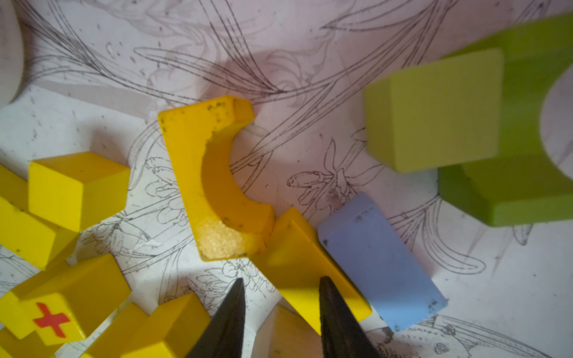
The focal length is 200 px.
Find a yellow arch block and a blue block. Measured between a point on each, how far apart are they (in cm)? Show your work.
Yellow arch block: pixel (214, 180), depth: about 8.4 cm
Blue block: pixel (381, 263), depth: about 9.1 cm
Gap in the image plane: about 8.1 cm
Depth gap = 9.1 - 8.4 = 0.7 cm
Straight-line distance = sqrt(gap in the image plane^2 + depth gap^2) = sqrt(8.1^2 + 0.7^2) = 8.1 cm
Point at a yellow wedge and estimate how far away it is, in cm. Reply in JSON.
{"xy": [309, 266], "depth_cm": 9.5}
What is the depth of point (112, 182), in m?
0.100
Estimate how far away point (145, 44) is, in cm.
9.4
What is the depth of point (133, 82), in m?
0.098
